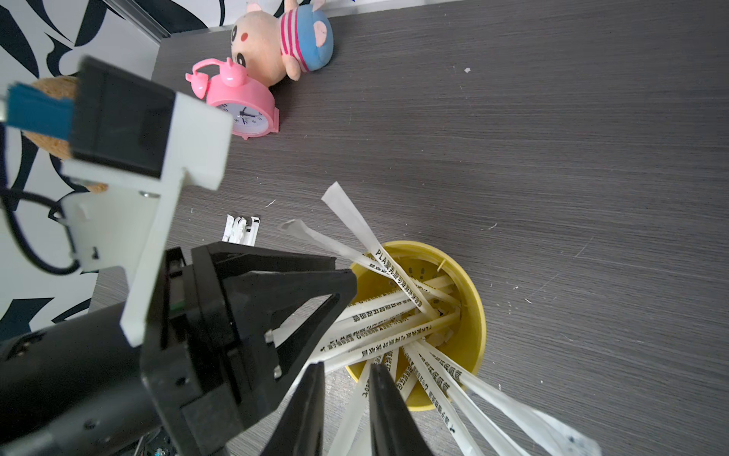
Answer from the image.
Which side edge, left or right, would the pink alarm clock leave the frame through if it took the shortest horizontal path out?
left
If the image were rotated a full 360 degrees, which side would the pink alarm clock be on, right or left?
left
